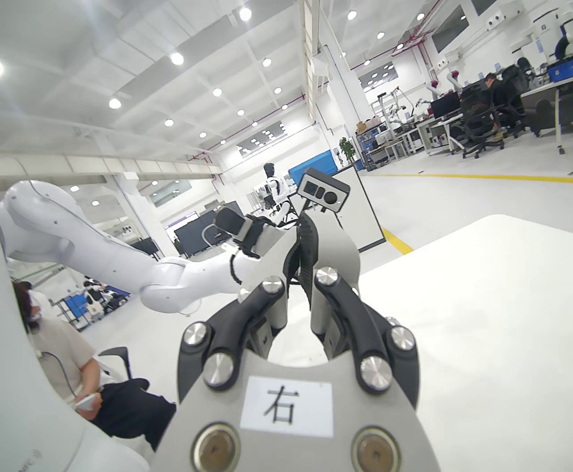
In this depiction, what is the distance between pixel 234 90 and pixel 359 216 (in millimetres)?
5167

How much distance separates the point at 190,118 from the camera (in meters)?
5.64

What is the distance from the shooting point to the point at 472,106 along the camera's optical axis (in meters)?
3.23

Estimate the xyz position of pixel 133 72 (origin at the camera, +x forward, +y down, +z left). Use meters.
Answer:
(3.519, -2.688, 2.652)

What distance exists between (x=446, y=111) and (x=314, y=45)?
328.6 centimetres

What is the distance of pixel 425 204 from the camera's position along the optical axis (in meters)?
2.63

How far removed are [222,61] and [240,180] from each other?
335.5 cm

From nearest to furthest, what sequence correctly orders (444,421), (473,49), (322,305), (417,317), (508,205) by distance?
(322,305)
(444,421)
(417,317)
(508,205)
(473,49)

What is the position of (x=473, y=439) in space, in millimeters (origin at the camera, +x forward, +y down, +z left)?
(182, 208, -183)

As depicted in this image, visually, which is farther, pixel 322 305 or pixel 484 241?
pixel 484 241

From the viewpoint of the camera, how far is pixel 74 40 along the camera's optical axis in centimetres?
260.2

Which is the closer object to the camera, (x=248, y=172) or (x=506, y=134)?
(x=506, y=134)

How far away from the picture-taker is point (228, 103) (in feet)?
18.91

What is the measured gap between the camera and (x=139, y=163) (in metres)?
5.74

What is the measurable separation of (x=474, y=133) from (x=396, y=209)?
2.08 metres

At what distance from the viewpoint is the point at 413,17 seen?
5101 millimetres

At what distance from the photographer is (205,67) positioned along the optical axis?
4367 mm

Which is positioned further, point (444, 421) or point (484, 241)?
point (484, 241)

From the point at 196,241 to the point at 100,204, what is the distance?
264.3 cm

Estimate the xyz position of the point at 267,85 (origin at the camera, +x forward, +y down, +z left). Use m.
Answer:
(5.776, -3.866, 0.507)

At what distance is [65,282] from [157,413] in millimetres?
6720

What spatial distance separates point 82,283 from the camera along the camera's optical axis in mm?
5319

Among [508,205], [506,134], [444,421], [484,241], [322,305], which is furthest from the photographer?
[506,134]
